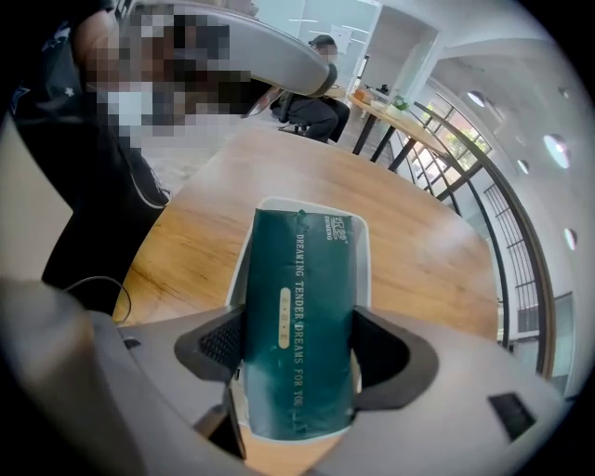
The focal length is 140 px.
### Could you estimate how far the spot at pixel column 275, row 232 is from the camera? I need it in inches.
Approximately 3.6 inches

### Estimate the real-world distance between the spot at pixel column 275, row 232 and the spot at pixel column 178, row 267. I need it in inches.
Approximately 7.3 inches

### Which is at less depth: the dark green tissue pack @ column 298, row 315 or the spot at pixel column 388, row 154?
The dark green tissue pack @ column 298, row 315

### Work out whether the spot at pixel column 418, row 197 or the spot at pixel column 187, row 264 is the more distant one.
The spot at pixel column 418, row 197

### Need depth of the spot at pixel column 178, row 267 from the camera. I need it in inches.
Approximately 6.6 inches

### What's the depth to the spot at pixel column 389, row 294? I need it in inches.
Approximately 7.6 inches

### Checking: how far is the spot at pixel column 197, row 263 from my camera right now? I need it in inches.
Approximately 6.9 inches

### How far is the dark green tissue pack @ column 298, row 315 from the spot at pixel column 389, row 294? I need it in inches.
Approximately 7.5 inches

